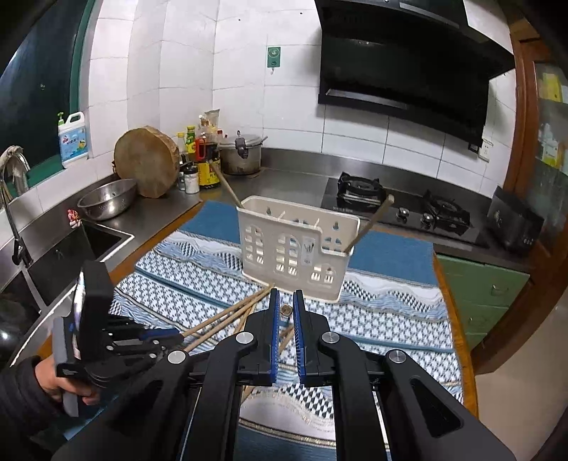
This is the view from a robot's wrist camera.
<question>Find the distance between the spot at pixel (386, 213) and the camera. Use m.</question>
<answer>0.761m.</answer>
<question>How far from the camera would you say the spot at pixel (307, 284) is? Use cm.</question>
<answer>36.4cm.</answer>
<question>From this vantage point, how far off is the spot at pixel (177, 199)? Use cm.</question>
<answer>78.1cm.</answer>
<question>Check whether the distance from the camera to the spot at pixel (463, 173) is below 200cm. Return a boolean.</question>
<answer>True</answer>
